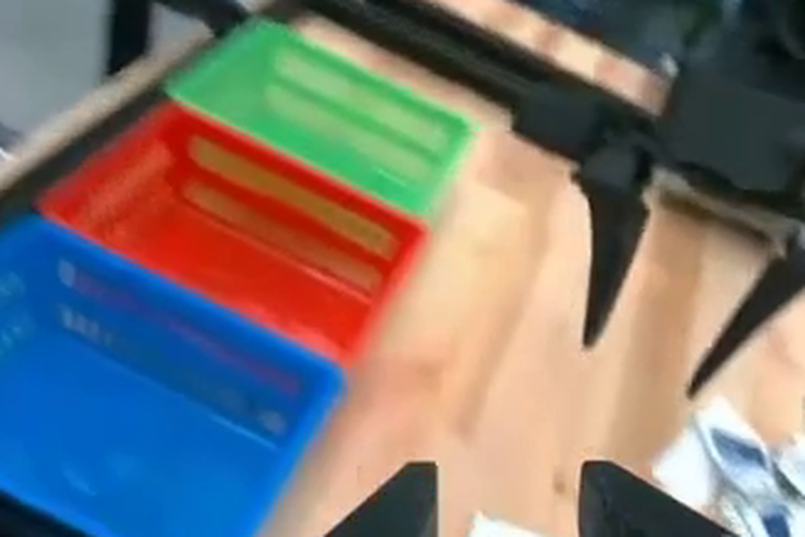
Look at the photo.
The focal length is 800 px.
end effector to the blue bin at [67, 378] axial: 9.3 in
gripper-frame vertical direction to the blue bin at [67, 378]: down
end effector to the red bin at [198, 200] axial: 13.8 in
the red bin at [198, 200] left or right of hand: left
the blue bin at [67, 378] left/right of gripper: left
